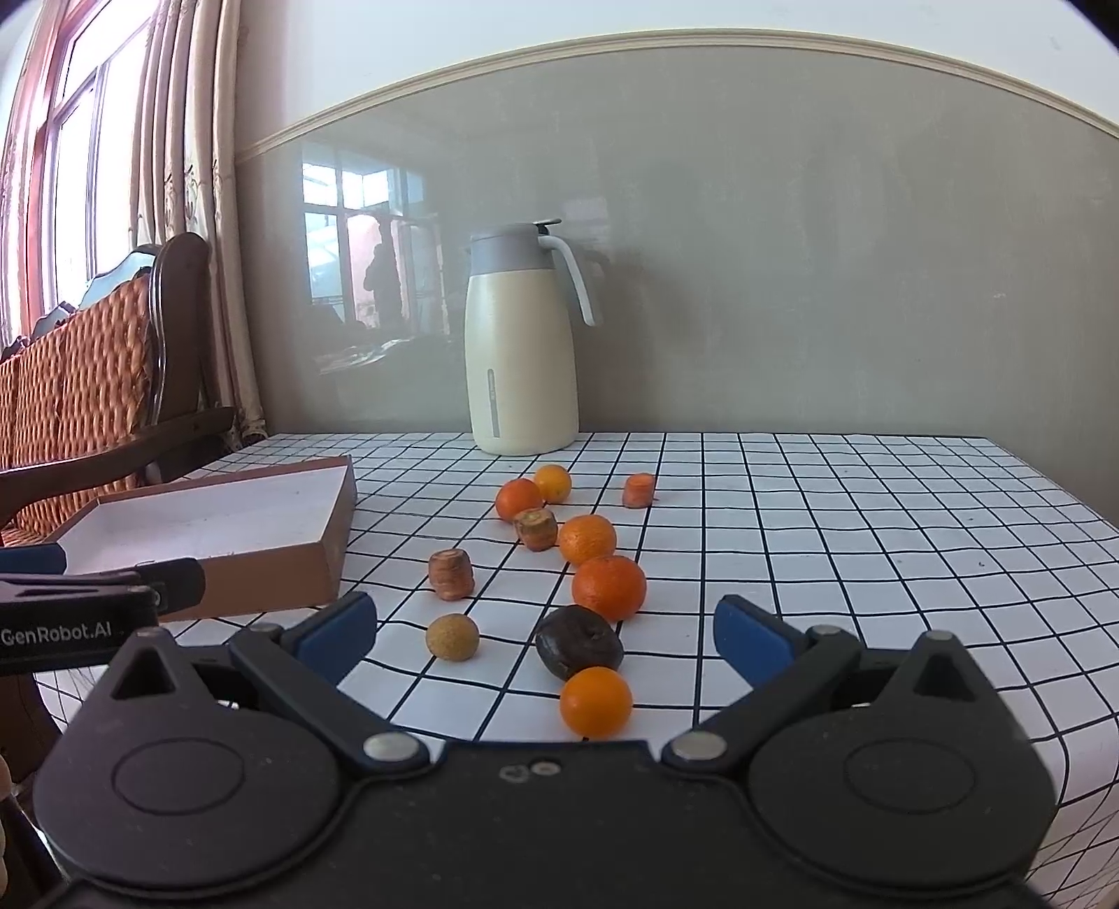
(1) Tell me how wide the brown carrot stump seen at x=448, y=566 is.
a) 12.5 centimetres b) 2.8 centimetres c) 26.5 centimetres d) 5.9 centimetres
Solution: b)
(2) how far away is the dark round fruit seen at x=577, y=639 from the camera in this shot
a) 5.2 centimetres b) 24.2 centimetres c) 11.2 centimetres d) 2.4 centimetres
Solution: b)
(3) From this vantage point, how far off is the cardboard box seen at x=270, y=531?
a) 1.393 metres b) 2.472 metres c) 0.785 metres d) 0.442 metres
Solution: d)
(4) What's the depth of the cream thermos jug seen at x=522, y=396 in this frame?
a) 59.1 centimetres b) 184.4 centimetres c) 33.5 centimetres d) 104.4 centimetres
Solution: a)
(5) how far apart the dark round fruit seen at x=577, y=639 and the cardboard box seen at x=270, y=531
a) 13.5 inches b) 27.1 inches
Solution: a)
